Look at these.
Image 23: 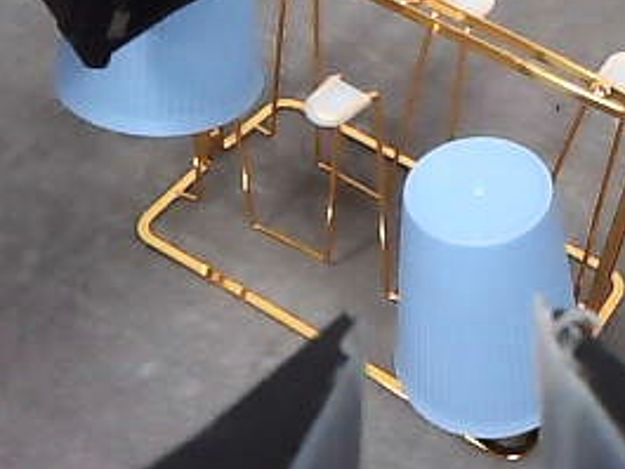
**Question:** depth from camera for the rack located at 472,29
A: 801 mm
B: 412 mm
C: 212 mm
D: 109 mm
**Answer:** B

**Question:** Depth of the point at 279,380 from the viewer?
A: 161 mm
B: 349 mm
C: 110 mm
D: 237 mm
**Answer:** C

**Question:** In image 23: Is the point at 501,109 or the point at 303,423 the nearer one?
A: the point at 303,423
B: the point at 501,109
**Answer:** A

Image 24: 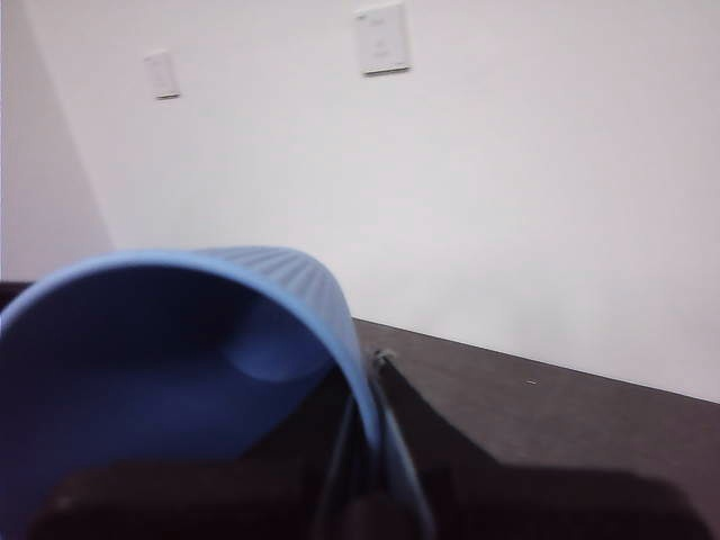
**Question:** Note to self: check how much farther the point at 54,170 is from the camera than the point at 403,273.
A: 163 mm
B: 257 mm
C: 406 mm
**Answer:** C

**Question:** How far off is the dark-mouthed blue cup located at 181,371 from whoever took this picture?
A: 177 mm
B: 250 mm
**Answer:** A

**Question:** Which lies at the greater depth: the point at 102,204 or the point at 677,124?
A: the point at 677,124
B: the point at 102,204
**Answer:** B

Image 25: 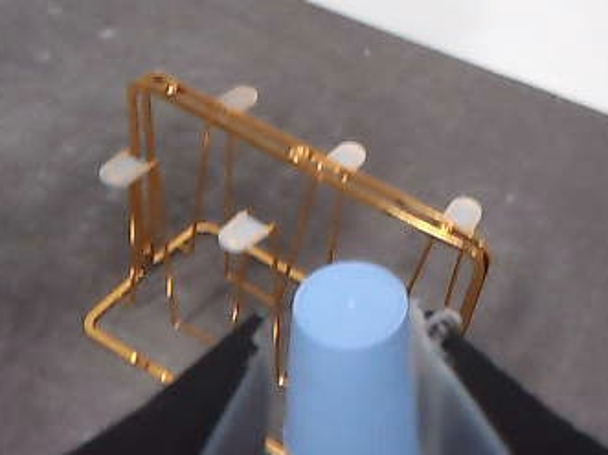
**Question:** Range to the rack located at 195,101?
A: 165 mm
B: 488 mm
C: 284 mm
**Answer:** B

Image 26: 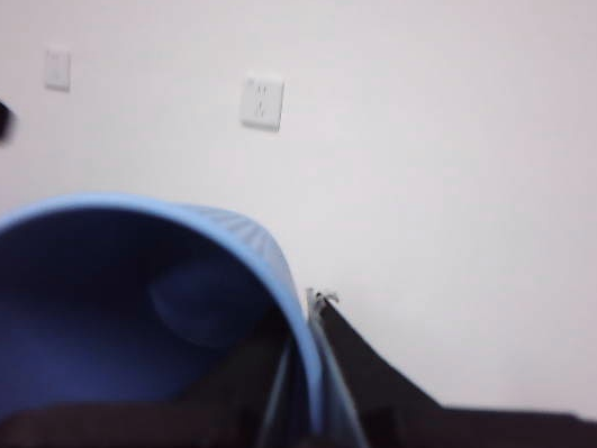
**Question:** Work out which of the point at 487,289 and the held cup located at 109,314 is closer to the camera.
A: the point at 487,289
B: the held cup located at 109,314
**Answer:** B

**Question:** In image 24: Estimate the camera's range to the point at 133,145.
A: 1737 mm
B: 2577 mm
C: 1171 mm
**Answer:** C

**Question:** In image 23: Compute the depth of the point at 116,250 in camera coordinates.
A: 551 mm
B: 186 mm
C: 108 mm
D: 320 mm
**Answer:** A

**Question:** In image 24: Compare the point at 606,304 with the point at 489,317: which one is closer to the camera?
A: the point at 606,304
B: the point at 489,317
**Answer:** A

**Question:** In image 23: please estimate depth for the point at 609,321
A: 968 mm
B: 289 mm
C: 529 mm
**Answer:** C

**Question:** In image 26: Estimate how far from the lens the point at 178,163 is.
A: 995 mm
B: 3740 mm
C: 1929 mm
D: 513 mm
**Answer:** A

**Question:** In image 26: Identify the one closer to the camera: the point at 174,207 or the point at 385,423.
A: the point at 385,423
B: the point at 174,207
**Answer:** A

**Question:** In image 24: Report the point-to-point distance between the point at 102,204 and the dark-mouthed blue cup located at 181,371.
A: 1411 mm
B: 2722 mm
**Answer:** A

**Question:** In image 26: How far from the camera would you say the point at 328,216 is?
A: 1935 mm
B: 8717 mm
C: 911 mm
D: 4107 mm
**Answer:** C

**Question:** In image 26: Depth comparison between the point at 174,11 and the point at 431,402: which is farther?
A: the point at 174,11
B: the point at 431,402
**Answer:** A

